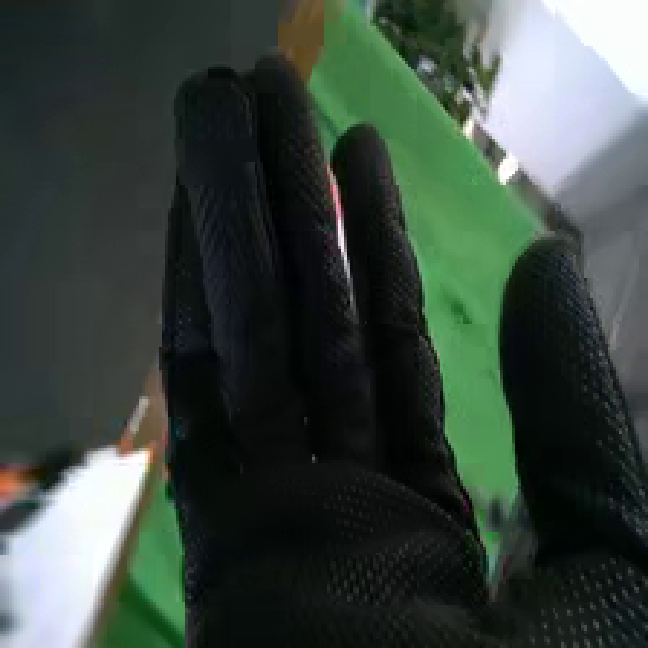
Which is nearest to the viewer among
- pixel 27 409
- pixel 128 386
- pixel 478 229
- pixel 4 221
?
pixel 4 221

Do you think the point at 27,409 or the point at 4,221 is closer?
the point at 4,221

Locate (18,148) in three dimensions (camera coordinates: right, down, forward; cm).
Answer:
(-14.1, -4.4, 14.8)

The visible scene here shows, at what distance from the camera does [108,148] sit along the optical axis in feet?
0.628

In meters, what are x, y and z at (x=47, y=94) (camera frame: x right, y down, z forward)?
(-0.130, -0.060, 0.151)

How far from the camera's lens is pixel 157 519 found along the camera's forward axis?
4.638 feet

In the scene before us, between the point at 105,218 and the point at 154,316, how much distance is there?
0.102 m

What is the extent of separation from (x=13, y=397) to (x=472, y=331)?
1.438 meters

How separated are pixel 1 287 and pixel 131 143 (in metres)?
0.079

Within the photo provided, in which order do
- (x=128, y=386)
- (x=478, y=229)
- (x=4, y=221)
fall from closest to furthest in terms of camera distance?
(x=4, y=221) < (x=128, y=386) < (x=478, y=229)

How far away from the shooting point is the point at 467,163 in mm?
1324

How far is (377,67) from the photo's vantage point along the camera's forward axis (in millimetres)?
1338

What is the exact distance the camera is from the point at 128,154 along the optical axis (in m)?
0.207

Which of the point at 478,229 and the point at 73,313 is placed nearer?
the point at 73,313

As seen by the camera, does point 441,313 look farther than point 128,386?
Yes

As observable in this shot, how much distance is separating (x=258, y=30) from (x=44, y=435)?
24.6 cm

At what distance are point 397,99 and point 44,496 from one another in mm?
1334

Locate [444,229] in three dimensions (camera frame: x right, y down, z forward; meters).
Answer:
(0.487, -0.215, 1.361)

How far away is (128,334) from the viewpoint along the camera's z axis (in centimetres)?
27.3

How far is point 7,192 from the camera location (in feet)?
0.493

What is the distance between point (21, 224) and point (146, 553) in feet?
4.923

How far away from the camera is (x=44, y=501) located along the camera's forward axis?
9.97 inches

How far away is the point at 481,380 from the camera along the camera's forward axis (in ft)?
4.594
